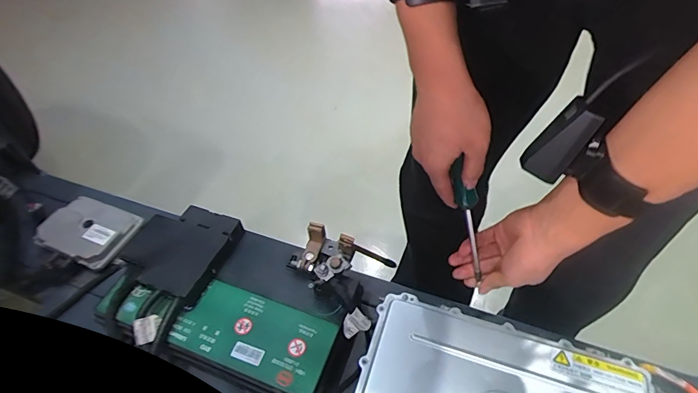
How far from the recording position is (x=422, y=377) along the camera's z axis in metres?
0.490

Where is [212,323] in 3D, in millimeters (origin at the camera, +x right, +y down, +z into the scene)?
(-189, 177, 564)

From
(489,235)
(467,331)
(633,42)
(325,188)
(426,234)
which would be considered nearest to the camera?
(633,42)

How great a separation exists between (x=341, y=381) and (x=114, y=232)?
1.499 ft

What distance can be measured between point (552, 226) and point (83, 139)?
4.301 ft

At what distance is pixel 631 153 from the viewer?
0.963 feet

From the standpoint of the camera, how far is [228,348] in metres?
0.541

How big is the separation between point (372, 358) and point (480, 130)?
12.40 inches

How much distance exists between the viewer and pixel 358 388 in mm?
494

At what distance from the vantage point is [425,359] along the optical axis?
502 mm

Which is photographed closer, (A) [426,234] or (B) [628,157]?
(B) [628,157]

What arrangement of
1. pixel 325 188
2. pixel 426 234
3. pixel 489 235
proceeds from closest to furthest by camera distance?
pixel 489 235 → pixel 426 234 → pixel 325 188

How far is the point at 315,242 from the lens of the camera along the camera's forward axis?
0.619m

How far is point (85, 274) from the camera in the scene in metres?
0.680

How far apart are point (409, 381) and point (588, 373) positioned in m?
0.210

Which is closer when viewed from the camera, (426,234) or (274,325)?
(274,325)

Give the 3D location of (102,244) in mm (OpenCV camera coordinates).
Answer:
(-417, 81, 684)

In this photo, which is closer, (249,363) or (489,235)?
(489,235)

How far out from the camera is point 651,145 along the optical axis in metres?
0.281

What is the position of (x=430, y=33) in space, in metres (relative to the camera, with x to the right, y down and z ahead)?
(0.069, -0.138, 0.343)

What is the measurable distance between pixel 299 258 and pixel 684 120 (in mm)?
481

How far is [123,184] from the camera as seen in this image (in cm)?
128.8

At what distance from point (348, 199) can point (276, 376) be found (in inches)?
37.11
